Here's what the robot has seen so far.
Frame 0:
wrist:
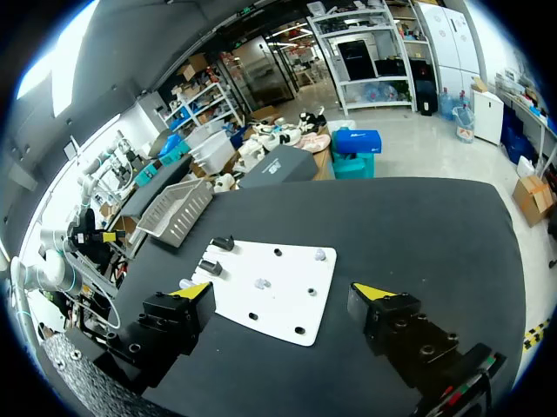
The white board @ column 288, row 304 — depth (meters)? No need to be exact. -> 0.26
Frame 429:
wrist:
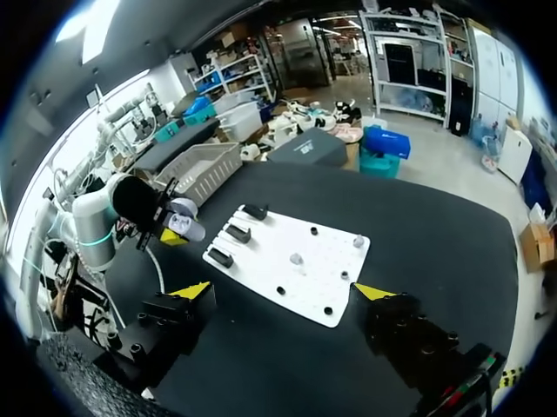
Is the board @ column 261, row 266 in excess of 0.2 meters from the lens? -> Yes
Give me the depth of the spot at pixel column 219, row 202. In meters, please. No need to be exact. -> 0.49
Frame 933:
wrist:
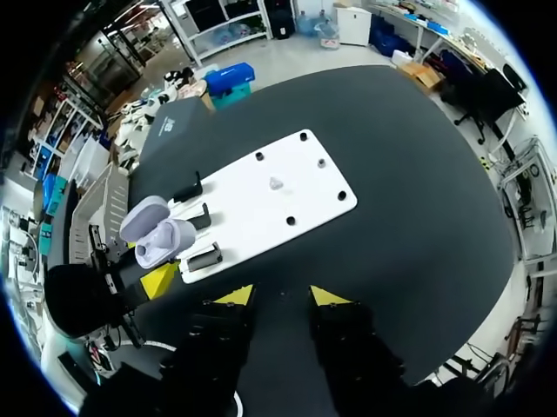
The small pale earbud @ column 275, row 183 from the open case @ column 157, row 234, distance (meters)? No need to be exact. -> 0.17
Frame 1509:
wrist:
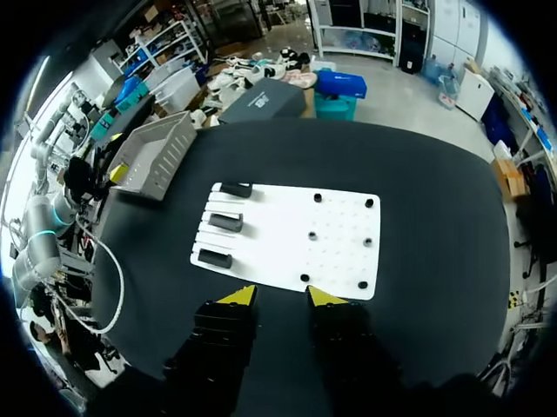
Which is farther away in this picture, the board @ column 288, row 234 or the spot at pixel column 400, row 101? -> spot at pixel column 400, row 101
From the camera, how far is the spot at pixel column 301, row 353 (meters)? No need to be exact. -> 0.21
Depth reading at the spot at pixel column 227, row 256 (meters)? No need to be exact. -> 0.25
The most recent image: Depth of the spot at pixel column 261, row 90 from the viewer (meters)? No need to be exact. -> 0.63
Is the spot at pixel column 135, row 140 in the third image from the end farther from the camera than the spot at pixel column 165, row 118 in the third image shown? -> Yes
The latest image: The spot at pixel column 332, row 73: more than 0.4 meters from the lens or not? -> Yes
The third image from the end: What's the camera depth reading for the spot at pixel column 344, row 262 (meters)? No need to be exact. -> 0.27
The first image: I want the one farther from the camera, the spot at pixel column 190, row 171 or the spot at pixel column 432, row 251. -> spot at pixel column 190, row 171
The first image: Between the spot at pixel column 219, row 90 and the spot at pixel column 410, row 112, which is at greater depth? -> spot at pixel column 219, row 90
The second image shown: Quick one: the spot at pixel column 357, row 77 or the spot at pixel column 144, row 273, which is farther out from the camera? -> spot at pixel column 357, row 77
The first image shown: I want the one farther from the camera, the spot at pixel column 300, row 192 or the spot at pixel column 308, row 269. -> spot at pixel column 300, row 192
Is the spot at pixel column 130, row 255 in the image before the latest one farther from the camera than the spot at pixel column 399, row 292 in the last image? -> Yes
